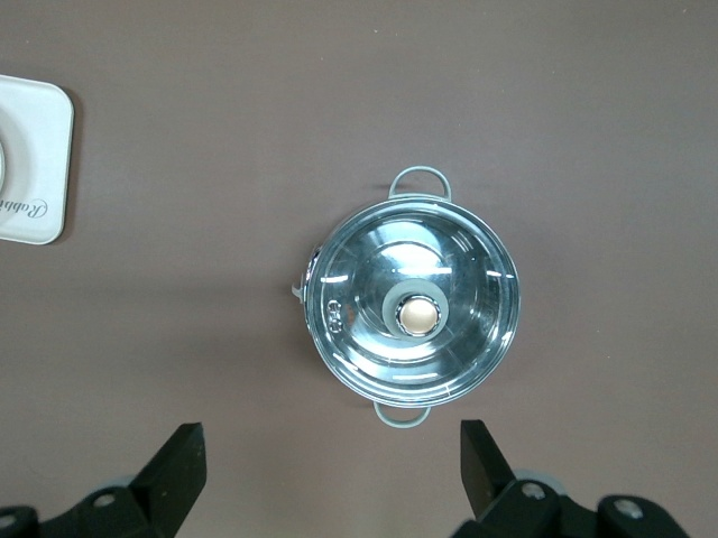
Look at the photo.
Depth estimate for the point at (x=422, y=400), please. Measure in mm. No need to be exact. Reply in plain English.
About 513 mm.
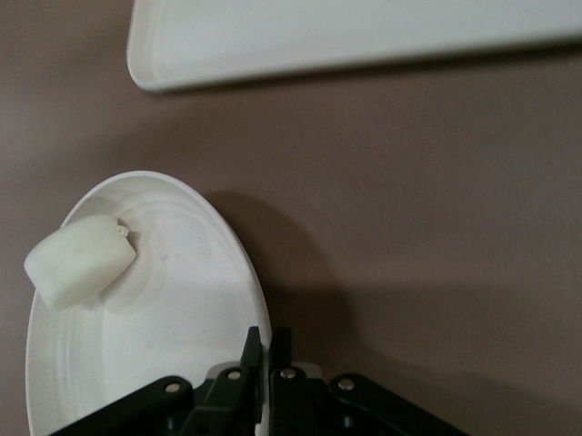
Depth estimate for the point at (x=217, y=108), please. Measure in mm. No need to be exact. Reply in plain English.
About 228 mm.
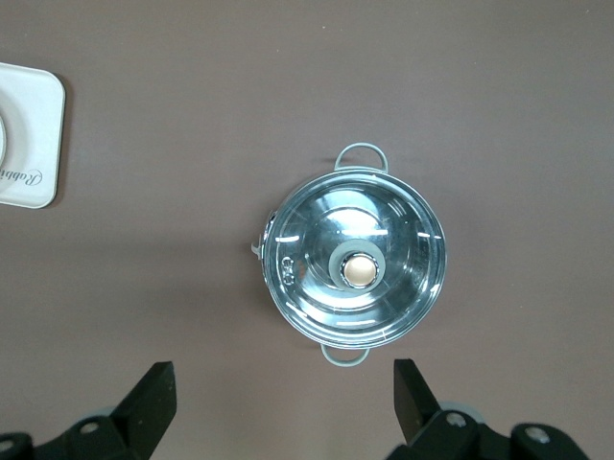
Depth estimate for the point at (x=216, y=189), please. Measure in mm. No need to be exact. Reply in plain English.
About 609 mm.
